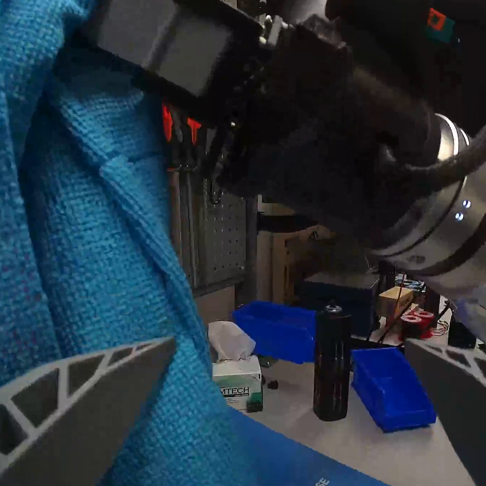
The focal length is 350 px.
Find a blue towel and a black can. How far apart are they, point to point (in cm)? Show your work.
Blue towel: pixel (177, 439), depth ≈ 10.7 cm
Black can: pixel (331, 365), depth ≈ 60.0 cm
Offset across the image ≈ 17.8 cm
Depth offset = 60.0 - 10.7 = 49.3 cm
Total distance = √(offset across the image² + depth offset²) = √(17.8² + 49.3²) = 52.4 cm
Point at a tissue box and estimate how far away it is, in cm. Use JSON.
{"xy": [236, 380], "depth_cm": 63.2}
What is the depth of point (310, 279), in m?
1.048
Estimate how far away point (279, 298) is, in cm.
113.1
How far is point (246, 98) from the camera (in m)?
0.119
